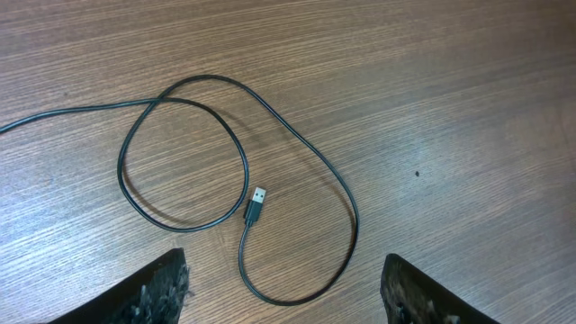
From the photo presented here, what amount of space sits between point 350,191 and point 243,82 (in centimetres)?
14.5

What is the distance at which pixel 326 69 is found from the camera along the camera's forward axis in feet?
0.980

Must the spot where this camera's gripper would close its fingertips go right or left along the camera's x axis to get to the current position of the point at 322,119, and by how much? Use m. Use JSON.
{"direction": "right", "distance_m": 0.035}

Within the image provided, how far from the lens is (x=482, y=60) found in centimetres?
35.5

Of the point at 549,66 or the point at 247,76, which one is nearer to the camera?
the point at 247,76

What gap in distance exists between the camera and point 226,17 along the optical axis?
279 mm

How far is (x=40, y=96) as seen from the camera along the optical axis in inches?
9.13

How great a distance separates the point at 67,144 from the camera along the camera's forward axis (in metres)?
0.232

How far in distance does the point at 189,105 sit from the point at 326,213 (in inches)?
6.32

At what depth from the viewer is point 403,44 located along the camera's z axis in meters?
0.328

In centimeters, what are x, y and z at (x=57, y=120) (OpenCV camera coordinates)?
(-18.6, -3.4, 23.3)

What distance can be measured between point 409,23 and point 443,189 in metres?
0.192

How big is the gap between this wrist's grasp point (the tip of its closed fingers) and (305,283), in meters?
0.188

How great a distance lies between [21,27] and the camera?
0.770ft

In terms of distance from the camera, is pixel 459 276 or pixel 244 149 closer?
pixel 244 149

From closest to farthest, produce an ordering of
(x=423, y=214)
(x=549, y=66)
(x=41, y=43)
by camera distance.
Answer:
(x=41, y=43), (x=423, y=214), (x=549, y=66)

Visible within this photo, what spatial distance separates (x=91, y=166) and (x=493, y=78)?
443 millimetres

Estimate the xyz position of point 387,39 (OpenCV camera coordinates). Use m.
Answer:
(0.110, -0.138, 0.323)

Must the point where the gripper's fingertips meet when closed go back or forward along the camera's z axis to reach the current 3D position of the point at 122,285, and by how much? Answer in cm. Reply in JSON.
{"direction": "back", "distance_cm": 2.8}

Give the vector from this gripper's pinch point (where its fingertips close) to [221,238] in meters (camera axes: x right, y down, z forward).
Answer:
(-0.057, 0.032, 0.158)

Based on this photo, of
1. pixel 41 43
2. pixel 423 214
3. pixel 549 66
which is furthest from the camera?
pixel 549 66

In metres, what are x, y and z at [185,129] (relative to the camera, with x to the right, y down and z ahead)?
(-0.090, -0.030, 0.257)

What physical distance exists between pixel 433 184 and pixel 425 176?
12 mm

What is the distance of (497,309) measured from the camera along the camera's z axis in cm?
31.5

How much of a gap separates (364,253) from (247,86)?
0.196 meters

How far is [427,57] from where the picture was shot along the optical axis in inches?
13.14

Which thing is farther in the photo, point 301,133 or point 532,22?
point 532,22
